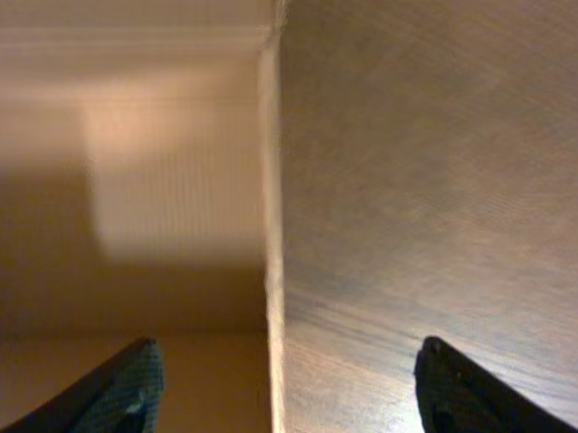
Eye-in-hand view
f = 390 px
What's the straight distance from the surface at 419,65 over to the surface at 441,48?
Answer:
1.4 centimeters.
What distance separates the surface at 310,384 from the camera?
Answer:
23.5 centimeters.
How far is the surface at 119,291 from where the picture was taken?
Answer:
22.7 centimeters.
